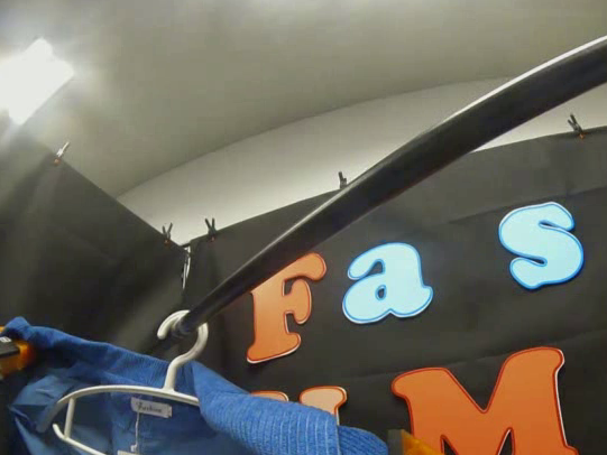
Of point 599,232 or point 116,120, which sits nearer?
point 599,232

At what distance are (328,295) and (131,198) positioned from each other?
2103 millimetres

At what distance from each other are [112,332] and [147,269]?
0.316 m

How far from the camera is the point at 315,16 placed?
1551mm

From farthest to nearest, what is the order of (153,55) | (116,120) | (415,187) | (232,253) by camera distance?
(116,120)
(153,55)
(232,253)
(415,187)

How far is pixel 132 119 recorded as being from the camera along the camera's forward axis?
6.923 ft

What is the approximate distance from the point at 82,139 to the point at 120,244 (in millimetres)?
1610

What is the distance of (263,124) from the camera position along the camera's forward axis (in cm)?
228.0

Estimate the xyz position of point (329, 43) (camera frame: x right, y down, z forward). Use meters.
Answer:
(0.084, -1.139, 1.716)

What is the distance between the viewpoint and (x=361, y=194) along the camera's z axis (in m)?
0.171

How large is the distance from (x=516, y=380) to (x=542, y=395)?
0.070 metres

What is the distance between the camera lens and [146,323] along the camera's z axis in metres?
1.103

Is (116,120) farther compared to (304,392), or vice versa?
(116,120)

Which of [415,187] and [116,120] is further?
[116,120]

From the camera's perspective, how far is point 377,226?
3.458 feet

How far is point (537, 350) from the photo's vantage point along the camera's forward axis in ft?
1.968

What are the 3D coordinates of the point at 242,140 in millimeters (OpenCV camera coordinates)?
(-416, -658, 2325)

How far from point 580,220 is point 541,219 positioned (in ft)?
0.357

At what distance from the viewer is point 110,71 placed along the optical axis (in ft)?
5.650

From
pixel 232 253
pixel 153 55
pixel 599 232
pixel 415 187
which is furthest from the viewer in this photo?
pixel 153 55

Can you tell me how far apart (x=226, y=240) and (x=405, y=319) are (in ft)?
2.680

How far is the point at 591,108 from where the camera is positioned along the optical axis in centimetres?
121.1

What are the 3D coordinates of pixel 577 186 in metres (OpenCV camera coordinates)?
(0.729, -0.159, 0.774)
